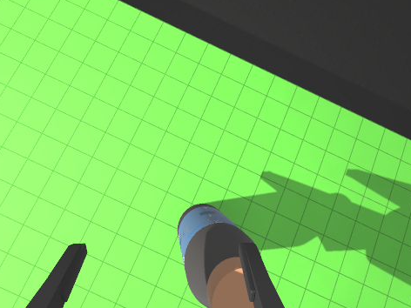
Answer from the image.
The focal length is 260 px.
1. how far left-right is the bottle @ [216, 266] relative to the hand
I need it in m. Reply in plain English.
The lateral move that lines the hand up with the bottle @ [216, 266] is 0.024 m right.
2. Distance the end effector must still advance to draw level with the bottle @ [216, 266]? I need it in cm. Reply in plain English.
Moving straight along its axis, the tool tip reaches the level of the bottle @ [216, 266] after 1.7 cm.
